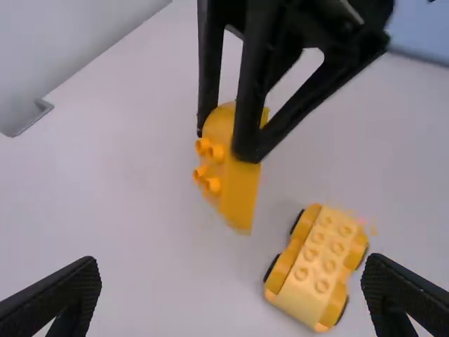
the depth at the yellow curved block @ (306,283)?
(A) 9.3 centimeters (B) 19.3 centimeters
Answer:
(B) 19.3 centimeters
Longest visible extent of the yellow curved block @ (306,283)?
(A) 9.0 centimeters (B) 4.1 centimeters (C) 19.4 centimeters
Answer:
(A) 9.0 centimeters
